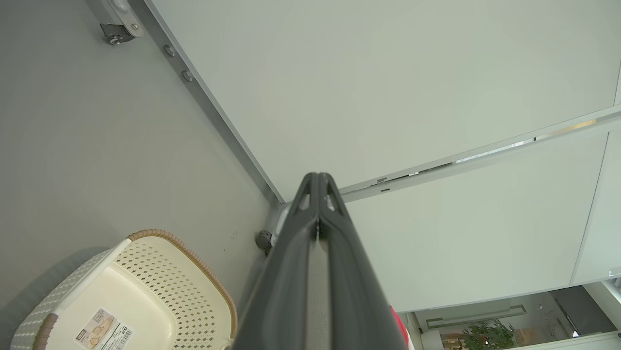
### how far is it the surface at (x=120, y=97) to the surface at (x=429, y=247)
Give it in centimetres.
124 cm

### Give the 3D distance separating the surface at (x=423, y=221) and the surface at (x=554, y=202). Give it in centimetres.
49 cm

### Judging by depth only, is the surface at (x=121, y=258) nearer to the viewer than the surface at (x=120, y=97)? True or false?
true

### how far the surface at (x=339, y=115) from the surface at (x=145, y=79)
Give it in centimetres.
56 cm

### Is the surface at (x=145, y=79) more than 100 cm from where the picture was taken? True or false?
false

